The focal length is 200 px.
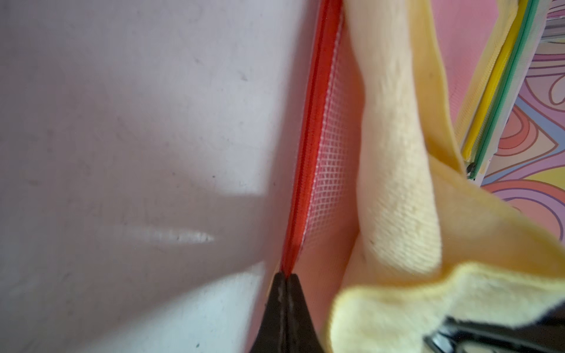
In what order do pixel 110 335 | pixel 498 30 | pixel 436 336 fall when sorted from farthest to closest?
1. pixel 498 30
2. pixel 436 336
3. pixel 110 335

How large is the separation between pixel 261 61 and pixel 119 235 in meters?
0.07

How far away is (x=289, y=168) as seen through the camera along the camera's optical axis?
0.315 ft

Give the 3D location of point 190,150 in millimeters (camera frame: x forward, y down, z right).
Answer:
(66, -7, -31)

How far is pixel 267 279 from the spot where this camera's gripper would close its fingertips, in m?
0.02

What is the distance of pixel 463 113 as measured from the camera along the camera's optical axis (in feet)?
0.76

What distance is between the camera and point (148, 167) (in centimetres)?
6.1

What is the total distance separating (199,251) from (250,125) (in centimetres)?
5.3

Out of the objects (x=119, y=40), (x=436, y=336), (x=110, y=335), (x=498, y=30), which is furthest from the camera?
(x=498, y=30)

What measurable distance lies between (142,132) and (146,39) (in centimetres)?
2.3

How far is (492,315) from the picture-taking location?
3.58 inches

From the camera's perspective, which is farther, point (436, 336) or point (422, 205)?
point (436, 336)

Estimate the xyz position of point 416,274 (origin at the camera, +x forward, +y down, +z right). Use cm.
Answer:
(8.1, 3.9, 5.5)

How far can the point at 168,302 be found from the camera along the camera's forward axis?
8.0 cm

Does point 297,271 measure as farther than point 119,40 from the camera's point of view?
Yes

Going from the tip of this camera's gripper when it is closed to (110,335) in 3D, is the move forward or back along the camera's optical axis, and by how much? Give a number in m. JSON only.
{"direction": "back", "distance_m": 0.026}

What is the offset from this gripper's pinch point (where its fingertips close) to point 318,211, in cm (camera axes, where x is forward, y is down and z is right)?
(1.2, -3.1, 1.9)

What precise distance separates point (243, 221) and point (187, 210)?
1.00 inches

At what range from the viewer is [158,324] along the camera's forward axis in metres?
0.08

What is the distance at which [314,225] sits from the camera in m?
0.11

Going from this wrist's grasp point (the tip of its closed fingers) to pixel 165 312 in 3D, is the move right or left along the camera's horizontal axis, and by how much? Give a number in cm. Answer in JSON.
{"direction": "left", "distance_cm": 4.8}

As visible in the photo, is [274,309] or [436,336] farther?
[436,336]

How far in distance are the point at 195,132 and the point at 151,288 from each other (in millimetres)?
57

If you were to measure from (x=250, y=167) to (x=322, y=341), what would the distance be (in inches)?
3.05

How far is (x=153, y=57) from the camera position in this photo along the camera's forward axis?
0.176ft

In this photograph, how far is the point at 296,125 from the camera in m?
0.09

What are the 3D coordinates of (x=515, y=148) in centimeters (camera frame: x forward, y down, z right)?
(52.6, -6.4, 62.5)
